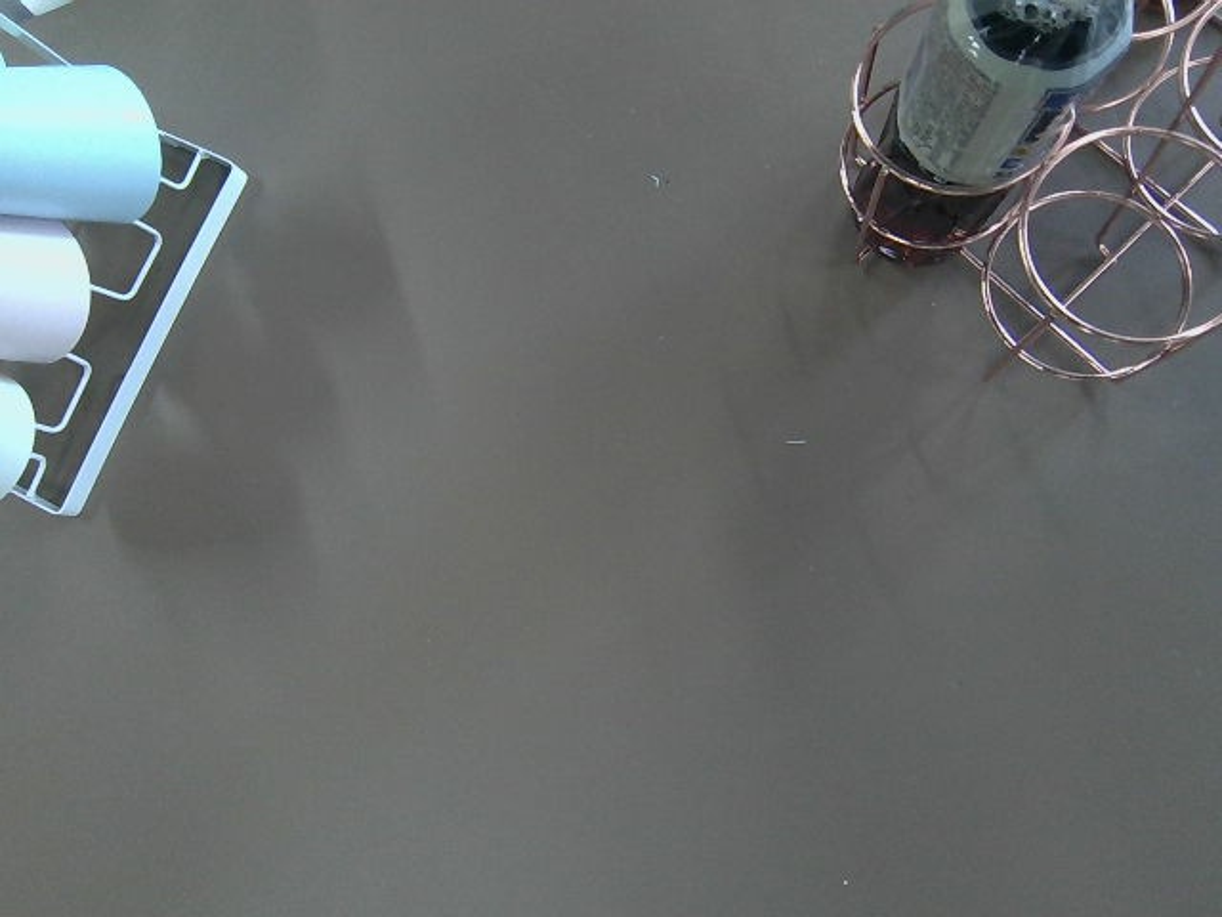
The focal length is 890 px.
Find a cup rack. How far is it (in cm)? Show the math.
Location: (146, 262)
Edge pixels: (13, 493), (190, 141)
Apparent span = √((190 - 13)² + (493 - 141)²) = 394 px
Actual span ≈ 23.1 cm
Distance = focal length × actual span / apparent span = 890 × 23.1 / 394 = 52.2 cm
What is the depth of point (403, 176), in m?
0.512
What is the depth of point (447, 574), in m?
0.476
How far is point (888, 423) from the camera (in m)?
0.451
